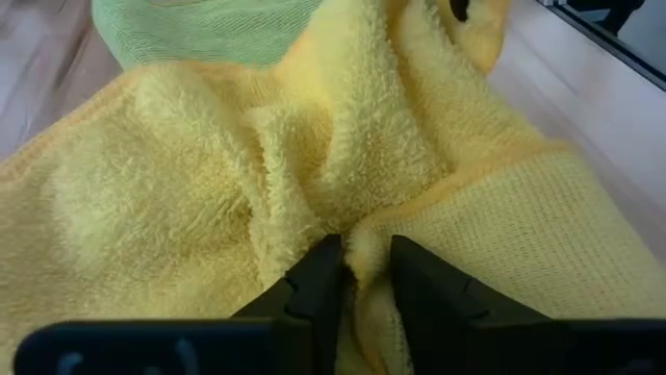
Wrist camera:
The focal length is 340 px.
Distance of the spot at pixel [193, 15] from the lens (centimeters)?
18.8 centimeters
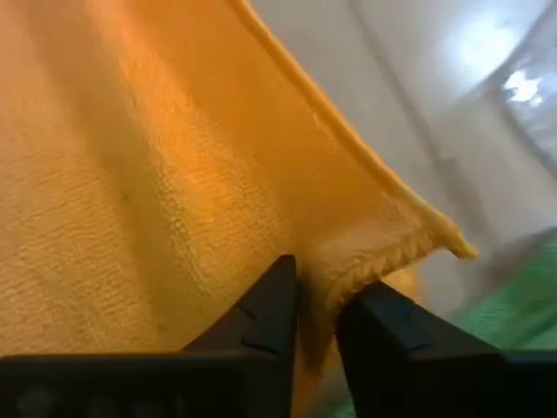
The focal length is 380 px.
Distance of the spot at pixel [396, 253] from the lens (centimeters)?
9.3 centimeters
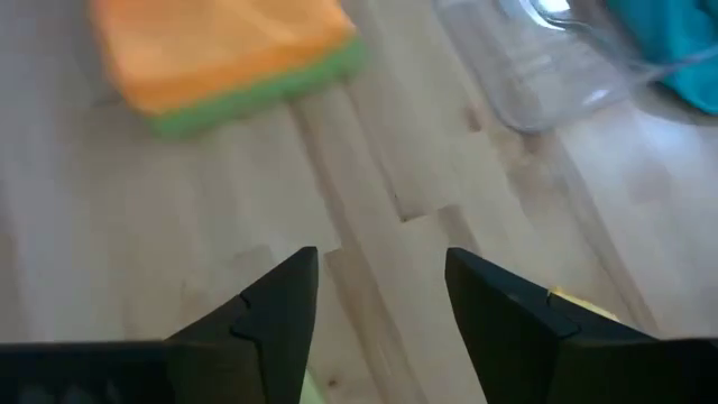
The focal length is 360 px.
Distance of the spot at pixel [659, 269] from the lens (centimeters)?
27.2 centimeters
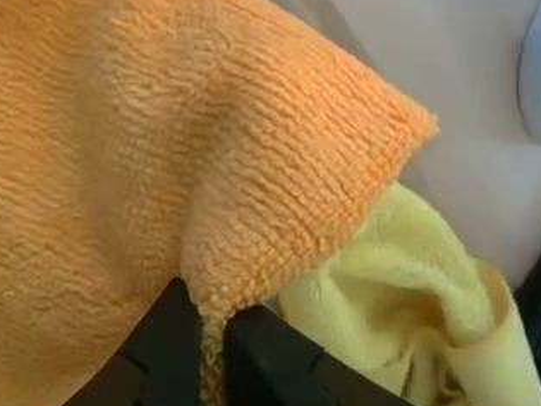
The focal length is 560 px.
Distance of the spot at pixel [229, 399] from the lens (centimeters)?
8.9 centimeters
